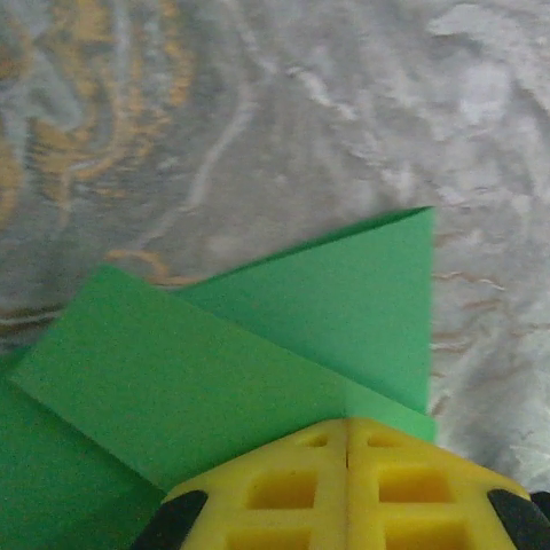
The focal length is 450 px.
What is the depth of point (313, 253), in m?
0.083
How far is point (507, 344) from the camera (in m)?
0.159
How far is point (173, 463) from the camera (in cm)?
6.5
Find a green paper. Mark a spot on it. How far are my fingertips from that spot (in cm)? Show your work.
Where the fingertips would meet: pixel (344, 444), depth ≈ 9.3 cm
Green paper: pixel (170, 386), depth ≈ 6.4 cm
Forward = object depth − fingertip depth = 6.4 − 9.3 = -2.9 cm
Right of the fingertips ≈ -2.5 cm
Down from the fingertips ≈ -1.9 cm
Distance = √(forward² + right² + down²) = √((-2.9)² + (-2.5)² + (-1.9)²) = 4.3 cm
